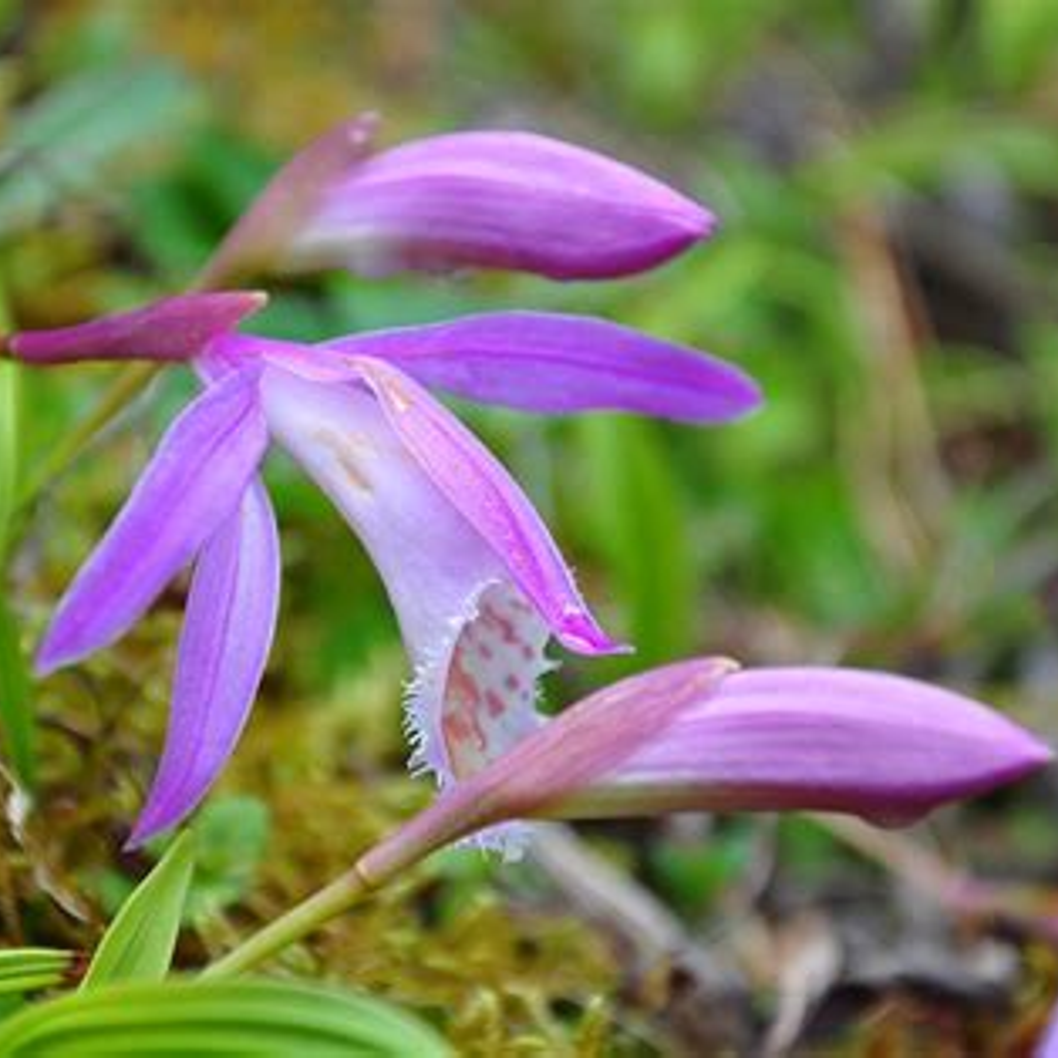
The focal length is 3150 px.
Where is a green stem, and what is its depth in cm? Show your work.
Position in the image: (294, 924)
Opposite edges: (203, 975), (368, 881)
Apparent size = √((368 - 203)² + (975 - 881)²) = 190 px
Physical size ≈ 1.7 cm
Depth = focal length · physical size / apparent size = 3150 · 1.7 / 190 = 28.2 cm
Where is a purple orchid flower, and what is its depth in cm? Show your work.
Position in the image: (389, 503)
Opposite edges: (38, 665), (719, 362)
Apparent size = √((719 - 38)² + (665 - 362)²) = 745 px
Physical size ≈ 6.7 cm
Depth = focal length · physical size / apparent size = 3150 · 6.7 / 745 = 28.3 cm
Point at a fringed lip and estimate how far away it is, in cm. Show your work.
Position in the image: (476, 685)
Opposite edges: (436, 783), (520, 598)
Apparent size = √((520 - 436)² + (783 - 598)²) = 203 px
Physical size ≈ 1.9 cm
Depth = focal length · physical size / apparent size = 3150 · 1.9 / 203 = 29.5 cm
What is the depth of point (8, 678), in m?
0.307
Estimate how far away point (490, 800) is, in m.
0.280
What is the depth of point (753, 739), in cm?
27.9
